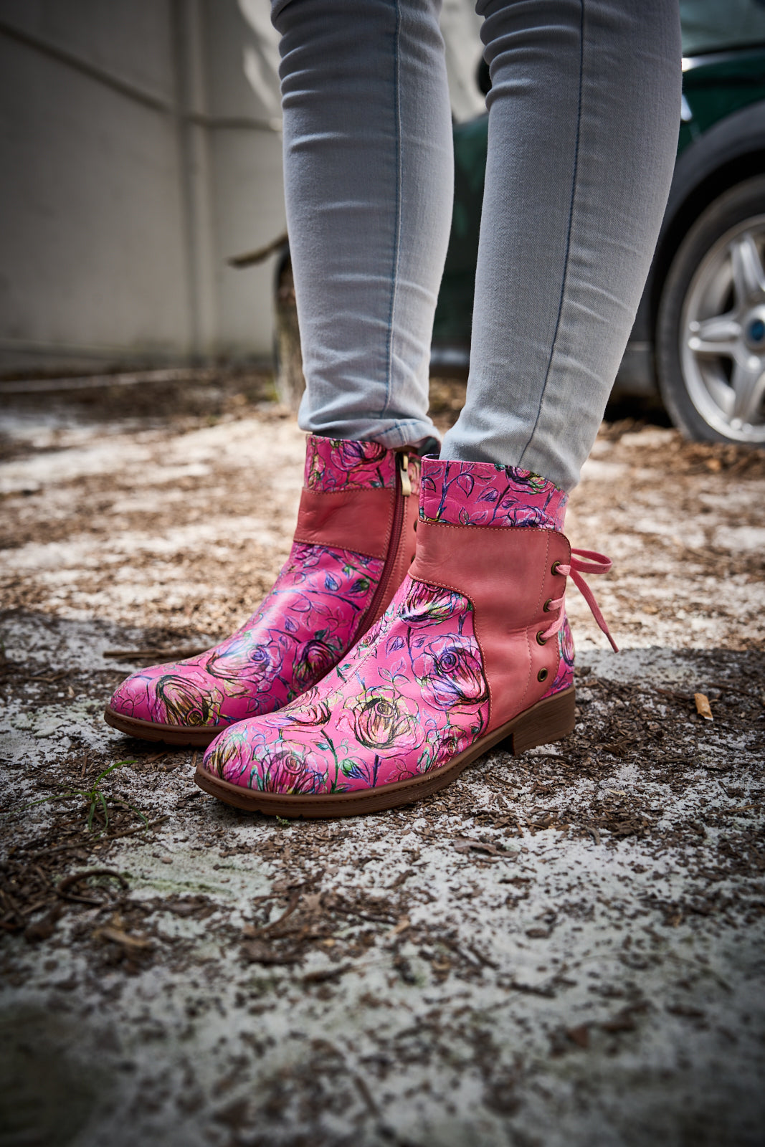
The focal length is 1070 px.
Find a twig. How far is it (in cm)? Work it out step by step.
Position in the image: (85, 877)
Opposite edges: (56, 892), (122, 877)
Span in the image = sqrt((122 - 56)^2 + (892 - 877)^2) = 68 px
Physical span ≈ 3.7 cm
Distance = focal length * physical span / span in the image = 1070 * 3.7 / 68 = 58.2 cm
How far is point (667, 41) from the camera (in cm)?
63.6
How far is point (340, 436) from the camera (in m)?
0.781
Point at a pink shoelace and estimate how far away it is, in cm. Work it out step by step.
Position in the image: (583, 588)
Opposite edges: (553, 636), (586, 550)
Span in the image = sqrt((586 - 553)^2 + (636 - 550)^2) = 92 px
Physical span ≈ 6.5 cm
Distance = focal length * physical span / span in the image = 1070 * 6.5 / 92 = 75.6 cm
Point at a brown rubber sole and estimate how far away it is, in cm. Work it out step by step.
Position in the image: (414, 789)
Opposite edges: (221, 800), (573, 724)
Span in the image = sqrt((573 - 221)^2 + (800 - 724)^2) = 360 px
Physical span ≈ 22.3 cm
Distance = focal length * physical span / span in the image = 1070 * 22.3 / 360 = 66.3 cm
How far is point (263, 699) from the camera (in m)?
0.743
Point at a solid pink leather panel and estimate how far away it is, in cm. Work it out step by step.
Position in the image: (501, 600)
Opposite edges: (476, 527), (535, 701)
Span in the image = sqrt((535 - 476)^2 + (701 - 527)^2) = 184 px
Physical span ≈ 12.1 cm
Distance = focal length * physical span / span in the image = 1070 * 12.1 / 184 = 70.4 cm
